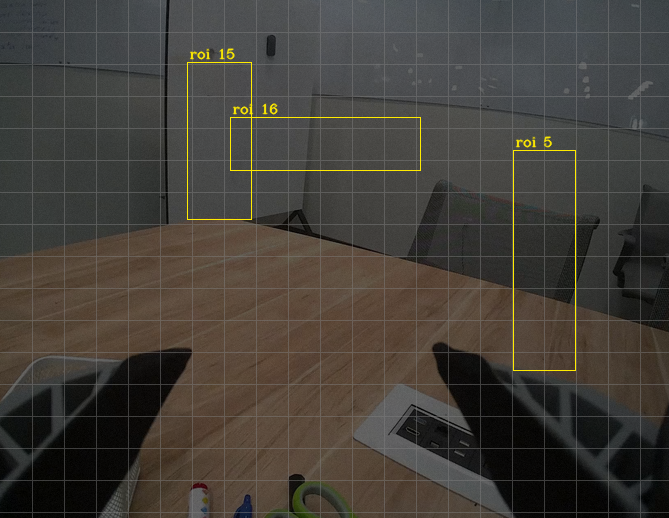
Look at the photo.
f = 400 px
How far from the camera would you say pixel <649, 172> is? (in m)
Judging by eye, pixel <649, 172> is 1.91 m from the camera.
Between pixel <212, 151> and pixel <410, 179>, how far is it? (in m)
A straight line from pixel <410, 179> to pixel <212, 151> would be 1.30 m long.
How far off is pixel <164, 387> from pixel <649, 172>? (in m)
Pixel <649, 172> and pixel <164, 387> are 2.53 m apart.
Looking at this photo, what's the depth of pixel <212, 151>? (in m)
The image puts pixel <212, 151> at a depth of 2.31 m.
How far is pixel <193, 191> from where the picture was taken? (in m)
Looking through the camera, pixel <193, 191> is about 2.28 m away.
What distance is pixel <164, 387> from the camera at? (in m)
From where the picture was taken, pixel <164, 387> is about 0.10 m away.
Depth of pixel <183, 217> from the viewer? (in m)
The estimated depth of pixel <183, 217> from the camera is 2.27 m.
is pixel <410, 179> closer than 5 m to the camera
Yes.
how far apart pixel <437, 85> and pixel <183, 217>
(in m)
Taking depth into account, pixel <437, 85> and pixel <183, 217> are 1.76 m apart.
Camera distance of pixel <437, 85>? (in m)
From where the picture was taken, pixel <437, 85> is about 2.42 m away.
